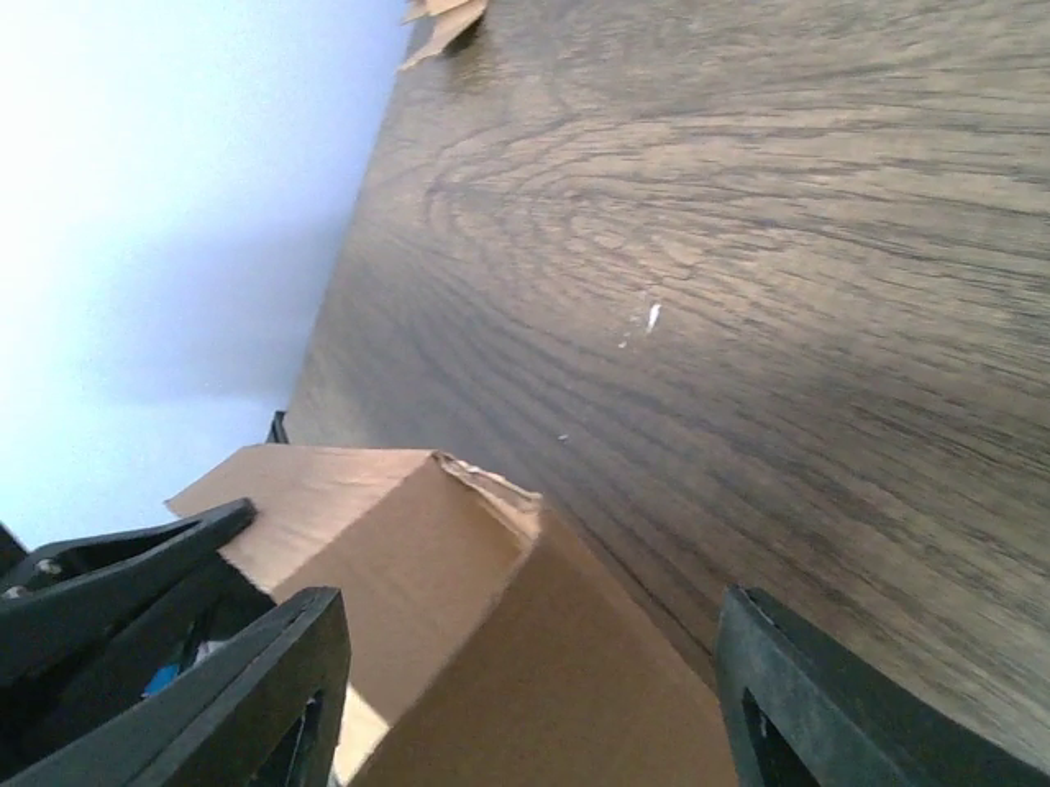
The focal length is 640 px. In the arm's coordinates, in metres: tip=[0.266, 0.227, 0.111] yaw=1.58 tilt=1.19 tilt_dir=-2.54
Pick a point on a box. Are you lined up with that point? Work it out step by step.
Box: pixel (509, 668)
Spot straight below the gripper: (886, 651)
Offset right in the image ≈ -0.024 m
Offset up in the image ≈ -0.005 m
Image right, in the arm's axes = (cos(yaw), sin(yaw)) = (cos(1.58), sin(1.58)) = (-0.009, 1.000)
Image up, in the arm's axes = (-sin(yaw), cos(yaw)) = (-1.000, -0.009)
Move = offset right · image right + offset up · image up = -0.024 · (-0.009, 1.000) + (-0.005) · (-1.000, -0.009) = (0.005, -0.024) m
New position = tip + move = (0.266, 0.227) + (0.005, -0.024) = (0.271, 0.203) m
Length of the move = √(0.005² + (-0.024)²) = 0.025 m
Lined up (within 0.02 m)? 0.025 ≥ 0.02, so no
